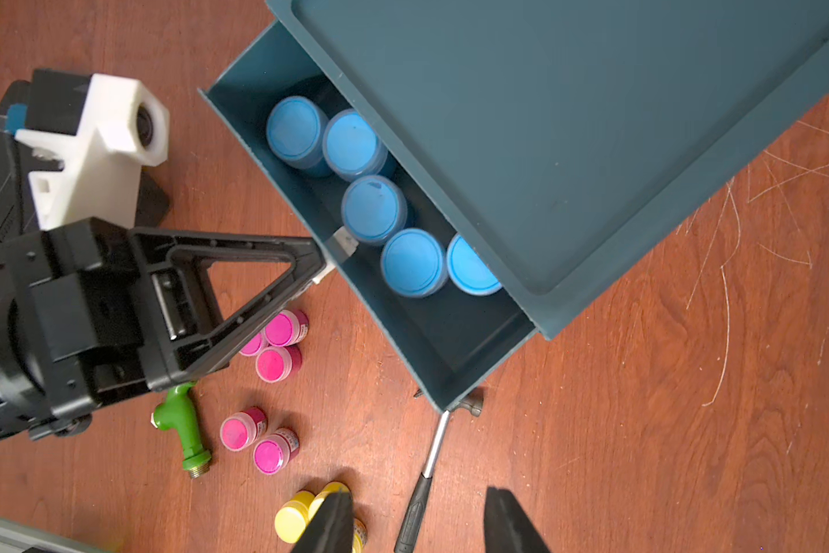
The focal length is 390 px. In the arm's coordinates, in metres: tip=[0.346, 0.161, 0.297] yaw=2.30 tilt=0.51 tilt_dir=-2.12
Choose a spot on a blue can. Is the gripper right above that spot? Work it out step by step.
Blue can: at (296, 121)
Going straight down, the gripper lands at: (469, 358)
Error right in the image ~ -0.090 m
Error up in the image ~ 0.144 m
Image right, in the arm's axes = (cos(yaw), sin(yaw)) = (cos(2.30), sin(2.30)) = (-0.666, 0.746)
Image up, in the arm's axes = (-sin(yaw), cos(yaw)) = (-0.746, -0.666)
Move = error right * image right + error up * image up = -0.090 * (-0.666, 0.746) + 0.144 * (-0.746, -0.666) = (-0.047, -0.163) m
New position = tip + move = (0.346, 0.161) + (-0.047, -0.163) = (0.299, -0.002) m
Length of the move = sqrt((-0.047)**2 + (-0.163)**2) = 0.170 m
Lined up (within 0.02 m)? 0.170 >= 0.02, so no
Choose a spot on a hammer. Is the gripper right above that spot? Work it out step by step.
Hammer: at (419, 492)
Going straight down, the gripper lands at: (469, 358)
Error right in the image ~ -0.048 m
Error up in the image ~ -0.120 m
Image right, in the arm's axes = (cos(yaw), sin(yaw)) = (cos(2.30), sin(2.30)) = (-0.666, 0.746)
Image up, in the arm's axes = (-sin(yaw), cos(yaw)) = (-0.746, -0.666)
Move = error right * image right + error up * image up = -0.048 * (-0.666, 0.746) + (-0.120) * (-0.746, -0.666) = (0.121, 0.044) m
New position = tip + move = (0.346, 0.161) + (0.121, 0.044) = (0.467, 0.205) m
Length of the move = sqrt(0.121**2 + 0.044**2) = 0.129 m
Lined up (within 0.02 m)? 0.129 >= 0.02, so no
